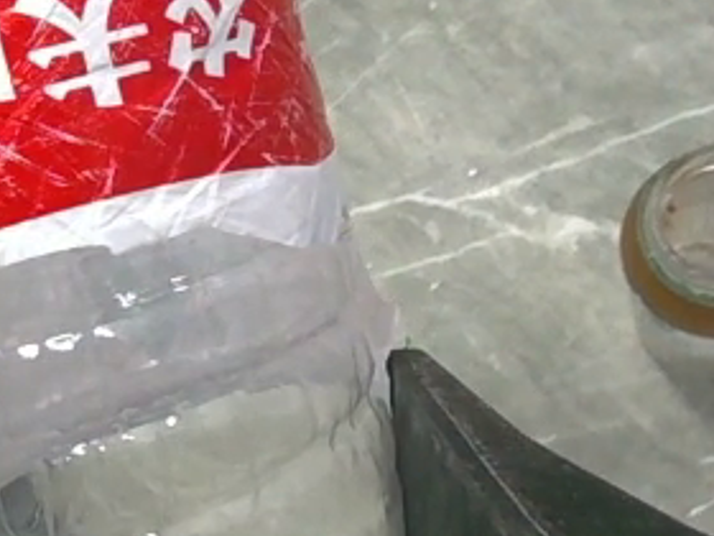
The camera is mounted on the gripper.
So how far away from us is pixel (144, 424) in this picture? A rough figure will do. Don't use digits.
Eleven centimetres.
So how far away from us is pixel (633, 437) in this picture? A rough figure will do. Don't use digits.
Forty-four centimetres.
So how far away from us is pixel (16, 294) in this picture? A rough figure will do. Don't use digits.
Ten centimetres.
